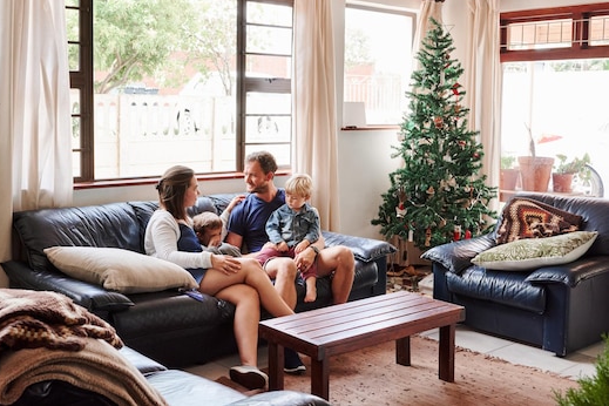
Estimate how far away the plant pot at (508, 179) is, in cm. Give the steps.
Endpoints: (509, 168), (509, 190)
Real size ≈ 19.4 cm
Apparent size = 190 − 168 = 22 px
Focal length ≈ 750 px
Distance from the camera = focal length × real size ÷ apparent size = 750 × 19.4 ÷ 22 = 661.4 cm
